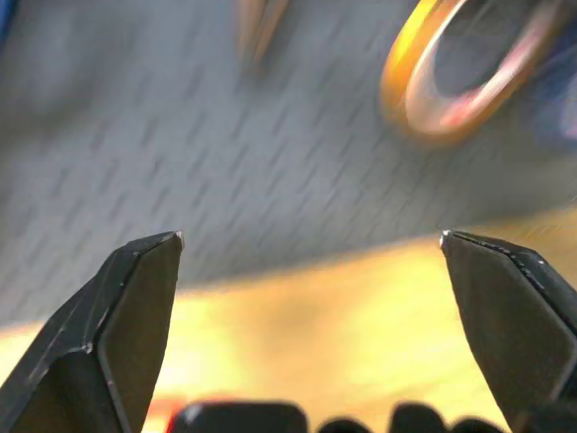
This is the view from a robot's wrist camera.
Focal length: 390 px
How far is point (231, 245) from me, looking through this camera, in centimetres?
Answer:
Close to 27.8 cm.
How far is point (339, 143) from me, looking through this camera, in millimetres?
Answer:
Estimated at 242 mm.
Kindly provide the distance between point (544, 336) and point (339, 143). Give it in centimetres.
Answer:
It comes to 18.6 cm.
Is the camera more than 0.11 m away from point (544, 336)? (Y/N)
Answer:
N
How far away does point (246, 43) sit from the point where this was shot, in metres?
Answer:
Approximately 0.181 m.
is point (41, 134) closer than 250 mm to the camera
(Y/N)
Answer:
Y
